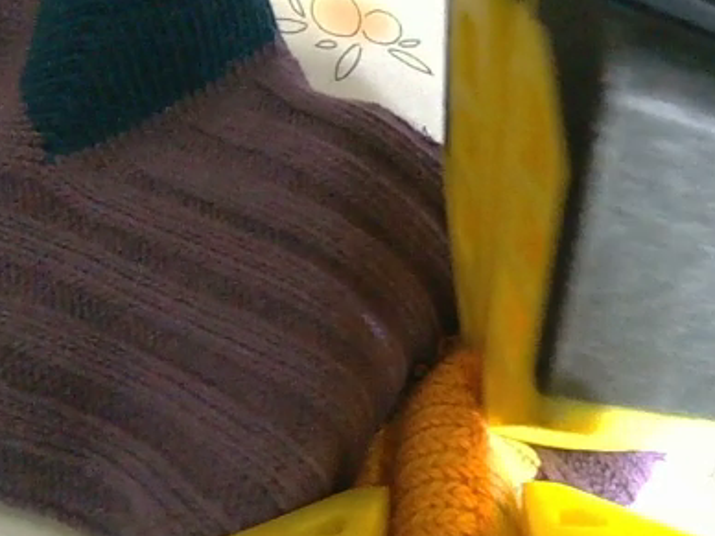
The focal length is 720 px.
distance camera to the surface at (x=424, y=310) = 10.6 centimetres.
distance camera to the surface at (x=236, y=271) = 10.0 centimetres.
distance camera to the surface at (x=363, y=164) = 10.8 centimetres.
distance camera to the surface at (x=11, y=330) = 9.8 centimetres.
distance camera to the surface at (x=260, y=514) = 9.1 centimetres.
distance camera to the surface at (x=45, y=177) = 10.4 centimetres.
